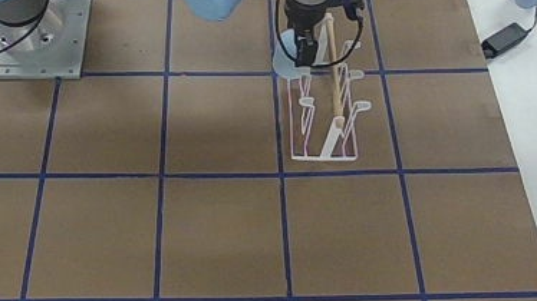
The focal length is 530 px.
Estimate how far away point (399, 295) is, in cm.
94.6
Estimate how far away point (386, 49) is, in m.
1.216
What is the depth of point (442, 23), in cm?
124.9
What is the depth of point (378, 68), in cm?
118.4
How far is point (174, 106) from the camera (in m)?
1.146
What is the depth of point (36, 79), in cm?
117.7
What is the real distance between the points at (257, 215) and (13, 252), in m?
0.464
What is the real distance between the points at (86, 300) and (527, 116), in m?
1.030
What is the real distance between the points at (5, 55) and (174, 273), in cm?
61.3
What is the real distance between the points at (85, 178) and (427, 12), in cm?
87.1
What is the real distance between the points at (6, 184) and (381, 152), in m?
0.759
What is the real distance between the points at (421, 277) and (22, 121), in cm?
84.8
